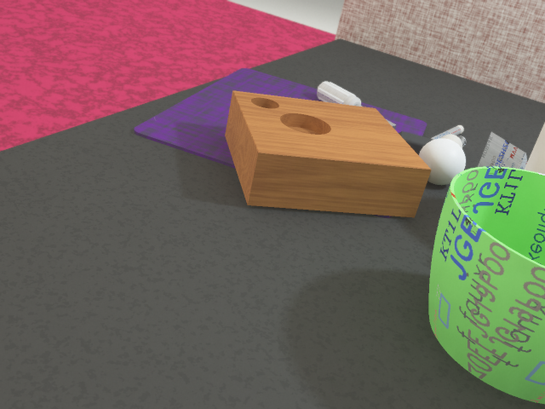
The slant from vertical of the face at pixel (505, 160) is 0 deg.
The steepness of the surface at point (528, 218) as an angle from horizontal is 83 deg.
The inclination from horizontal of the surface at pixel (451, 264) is 83 deg.
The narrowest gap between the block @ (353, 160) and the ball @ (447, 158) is 3.0 centimetres.
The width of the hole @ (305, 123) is 4.0 centimetres.
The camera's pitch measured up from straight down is 62 deg.
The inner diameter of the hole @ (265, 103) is 2.3 centimetres.
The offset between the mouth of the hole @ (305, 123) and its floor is 1.2 centimetres.
